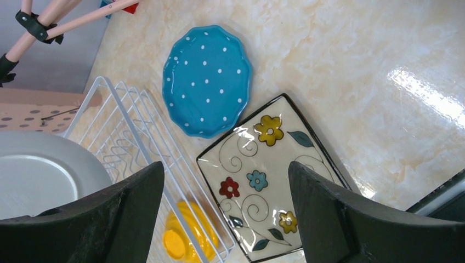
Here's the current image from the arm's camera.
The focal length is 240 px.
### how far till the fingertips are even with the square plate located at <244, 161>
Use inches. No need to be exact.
Around 6in forward.

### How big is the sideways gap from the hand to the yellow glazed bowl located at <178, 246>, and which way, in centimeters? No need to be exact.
Just about 9cm left.

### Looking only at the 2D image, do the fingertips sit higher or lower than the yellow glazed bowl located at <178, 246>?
The fingertips are higher in the 2D image.

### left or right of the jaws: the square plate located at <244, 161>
Confirmed: right.

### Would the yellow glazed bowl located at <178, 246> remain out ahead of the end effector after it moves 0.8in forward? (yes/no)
yes

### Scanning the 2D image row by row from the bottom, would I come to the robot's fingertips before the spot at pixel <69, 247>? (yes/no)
No.

